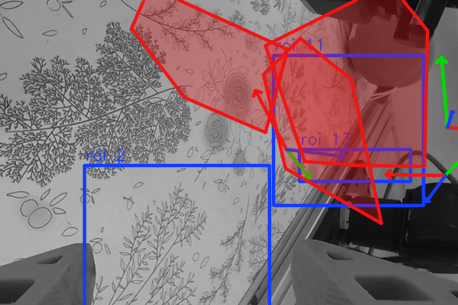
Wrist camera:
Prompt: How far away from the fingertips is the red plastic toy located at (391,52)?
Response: 44.2 cm

